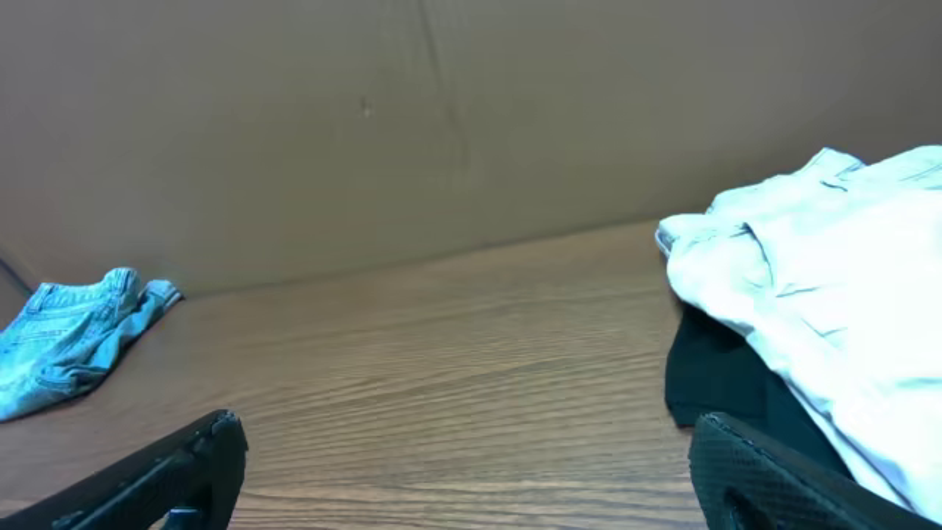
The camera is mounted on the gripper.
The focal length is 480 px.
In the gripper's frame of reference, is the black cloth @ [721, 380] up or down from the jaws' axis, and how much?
Go 13.1cm down.
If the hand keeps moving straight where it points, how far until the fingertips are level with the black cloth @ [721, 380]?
18.4cm along the approach axis.
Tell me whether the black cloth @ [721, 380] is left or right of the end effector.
Right, judging by the image.
